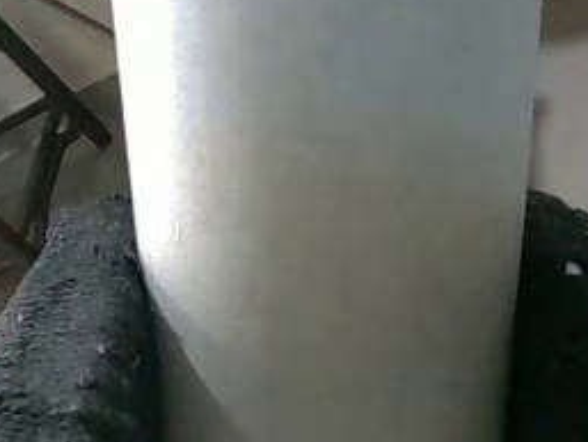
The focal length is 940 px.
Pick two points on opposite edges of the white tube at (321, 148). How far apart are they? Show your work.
Physical span ≈ 3.1 cm
Opposite edges: (126, 148), (529, 148)
Apparent span = 529 − 126 = 403 px
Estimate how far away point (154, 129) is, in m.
0.071
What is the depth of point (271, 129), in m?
0.064
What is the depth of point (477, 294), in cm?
7.1
